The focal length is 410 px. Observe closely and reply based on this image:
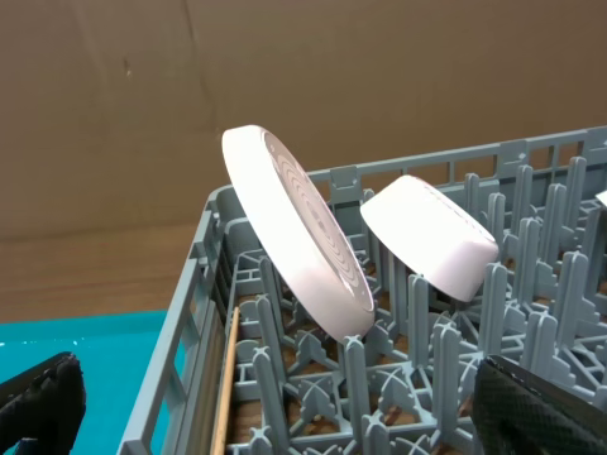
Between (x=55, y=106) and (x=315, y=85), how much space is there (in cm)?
37.6

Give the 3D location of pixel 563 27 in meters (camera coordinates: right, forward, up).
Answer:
(0.327, 0.535, 0.253)

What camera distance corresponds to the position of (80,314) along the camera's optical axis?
1.474 feet

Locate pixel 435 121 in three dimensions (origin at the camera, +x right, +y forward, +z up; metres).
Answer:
(0.183, 0.583, 0.147)

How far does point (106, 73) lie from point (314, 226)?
0.444 meters

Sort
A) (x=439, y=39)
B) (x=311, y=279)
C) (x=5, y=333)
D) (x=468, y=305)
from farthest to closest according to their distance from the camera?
(x=439, y=39) → (x=5, y=333) → (x=468, y=305) → (x=311, y=279)

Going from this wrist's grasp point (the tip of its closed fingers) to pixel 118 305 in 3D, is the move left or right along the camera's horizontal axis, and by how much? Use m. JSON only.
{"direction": "left", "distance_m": 0.205}

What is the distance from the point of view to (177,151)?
0.598 metres

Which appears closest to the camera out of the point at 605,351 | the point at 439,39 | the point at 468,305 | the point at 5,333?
the point at 605,351

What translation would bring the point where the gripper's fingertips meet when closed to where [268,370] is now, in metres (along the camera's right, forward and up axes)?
(-0.015, 0.150, -0.051)

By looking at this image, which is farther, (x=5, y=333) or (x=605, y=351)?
(x=5, y=333)

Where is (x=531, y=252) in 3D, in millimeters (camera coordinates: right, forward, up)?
(185, 344, -20)

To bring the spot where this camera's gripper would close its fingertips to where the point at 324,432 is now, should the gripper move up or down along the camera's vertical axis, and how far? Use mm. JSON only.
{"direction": "down", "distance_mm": 109}

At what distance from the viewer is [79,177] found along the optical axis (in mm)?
615

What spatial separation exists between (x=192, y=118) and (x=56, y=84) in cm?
19.7

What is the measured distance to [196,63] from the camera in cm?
54.5

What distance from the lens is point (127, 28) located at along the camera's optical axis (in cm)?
52.4

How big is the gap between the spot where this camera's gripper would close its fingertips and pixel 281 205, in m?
0.152

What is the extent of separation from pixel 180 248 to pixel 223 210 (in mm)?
144

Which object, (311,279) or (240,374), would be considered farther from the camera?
(240,374)

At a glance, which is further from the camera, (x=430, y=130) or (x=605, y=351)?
(x=430, y=130)

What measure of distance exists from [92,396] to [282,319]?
17.4 cm

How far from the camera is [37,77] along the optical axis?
550mm

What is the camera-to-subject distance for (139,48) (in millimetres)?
535

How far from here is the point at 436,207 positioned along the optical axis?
32.0 cm

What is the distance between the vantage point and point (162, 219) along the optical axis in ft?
2.121
